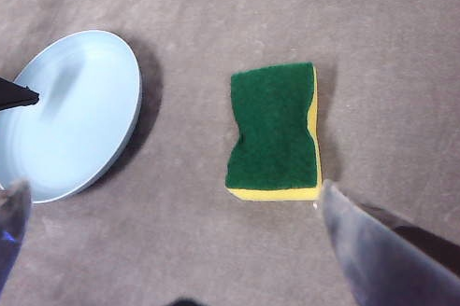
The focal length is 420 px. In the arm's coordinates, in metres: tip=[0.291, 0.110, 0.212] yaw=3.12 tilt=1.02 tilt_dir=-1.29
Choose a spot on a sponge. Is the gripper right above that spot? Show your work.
Sponge: pixel (274, 164)
Where the gripper would land: (306, 299)
Offset right in the picture: about -0.001 m
Offset up in the picture: about 0.084 m
Picture right, in the arm's axes = (cos(yaw), sin(yaw)) = (cos(3.12), sin(3.12)) = (-1.000, 0.022)
Picture up, in the arm's axes = (-sin(yaw), cos(yaw)) = (-0.022, -1.000)
Move = offset right * picture right + offset up * picture up = -0.001 * (-1.000, 0.022) + 0.084 * (-0.022, -1.000) = (-0.001, -0.084) m
New position = tip + move = (0.291, 0.110) + (-0.001, -0.084) = (0.290, 0.026) m
Length of the move = sqrt((-0.001)^2 + (-0.084)^2) = 0.084 m
Lined up (within 0.02 m)? 0.084 >= 0.02, so no
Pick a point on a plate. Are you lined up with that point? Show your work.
Plate: pixel (57, 143)
Where the gripper would land: (306, 299)
Offset right in the picture: about -0.239 m
Offset up in the picture: about 0.172 m
Picture right, in the arm's axes = (cos(yaw), sin(yaw)) = (cos(3.12), sin(3.12)) = (-1.000, 0.022)
Picture up, in the arm's axes = (-sin(yaw), cos(yaw)) = (-0.022, -1.000)
Move = offset right * picture right + offset up * picture up = -0.239 * (-1.000, 0.022) + 0.172 * (-0.022, -1.000) = (0.235, -0.177) m
New position = tip + move = (0.291, 0.110) + (0.235, -0.177) = (0.526, -0.067) m
Length of the move = sqrt(0.235^2 + (-0.177)^2) = 0.294 m
Lined up (within 0.02 m)? 0.294 >= 0.02, so no
